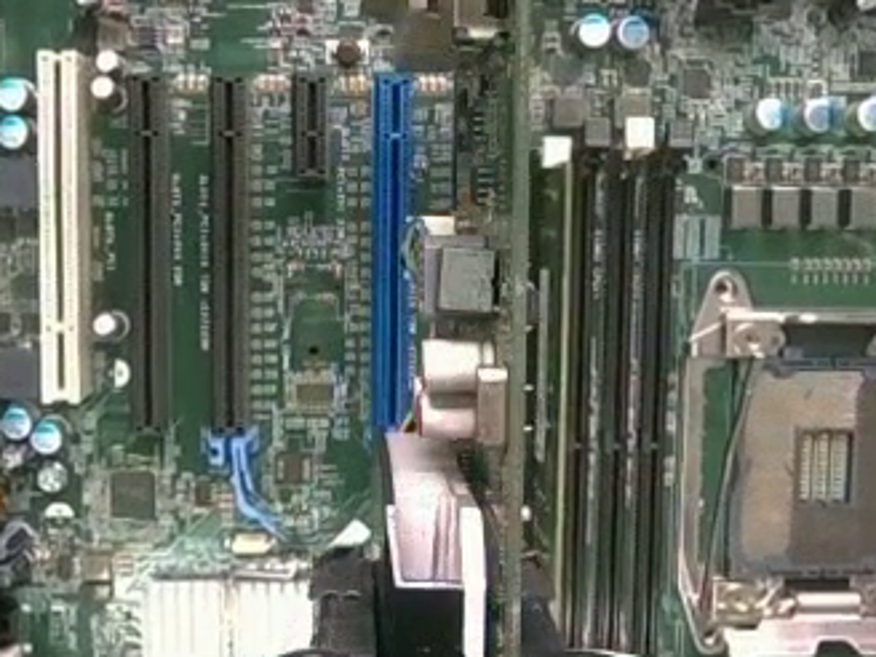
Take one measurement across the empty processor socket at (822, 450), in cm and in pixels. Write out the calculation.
True size ≈ 8.2 cm
Opposite edges: (820, 614), (825, 307)
Size in the image = √((825 − 820)² + (614 − 307)²) = 307 px
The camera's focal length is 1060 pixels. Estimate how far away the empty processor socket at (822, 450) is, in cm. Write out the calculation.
Depth = focal length × true size / size in the image = 1060 × 8.2 / 307 = 28.3 cm
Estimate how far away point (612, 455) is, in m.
0.274
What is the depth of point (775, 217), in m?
0.267
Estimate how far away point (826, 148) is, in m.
0.272
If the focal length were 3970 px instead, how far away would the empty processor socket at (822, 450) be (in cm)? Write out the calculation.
Depth = focal length × true size / size in the image = 3970 × 8.2 / 307 = 106.0 cm
